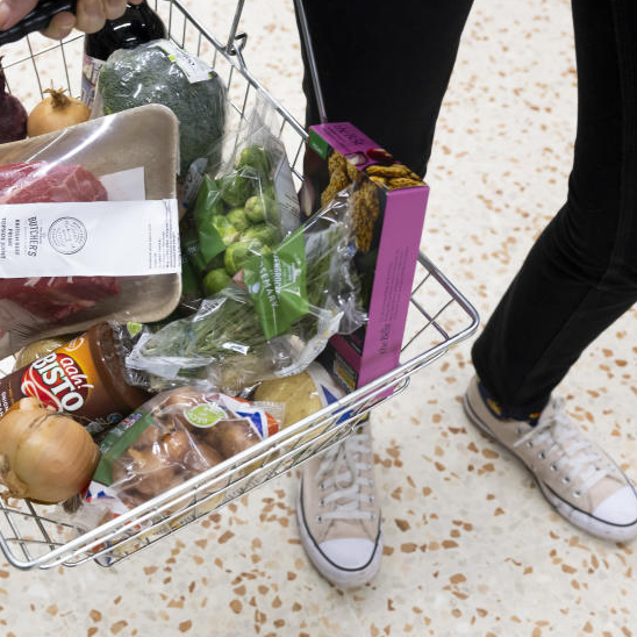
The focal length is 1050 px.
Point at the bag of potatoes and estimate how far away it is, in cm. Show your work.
Position in the image: (172, 445)
Endpoints: (84, 496), (279, 406)
Span in pixels = √((279 − 84)² + (496 − 406)²) = 215 px
Physical span ≈ 15.9 cm
Depth = focal length × physical span / span in pixels = 1050 × 15.9 / 215 = 77.7 cm
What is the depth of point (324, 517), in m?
1.18
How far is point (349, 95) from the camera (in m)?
0.96
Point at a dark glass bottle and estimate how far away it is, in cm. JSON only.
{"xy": [131, 19], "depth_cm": 102.6}
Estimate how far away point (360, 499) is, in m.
1.20
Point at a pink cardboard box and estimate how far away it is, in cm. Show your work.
Position in the image: (376, 242)
Endpoints: (357, 128), (383, 374)
Span in pixels = √((383 − 357)² + (374 − 128)²) = 247 px
Physical span ≈ 18.4 cm
Depth = focal length × physical span / span in pixels = 1050 × 18.4 / 247 = 78.2 cm
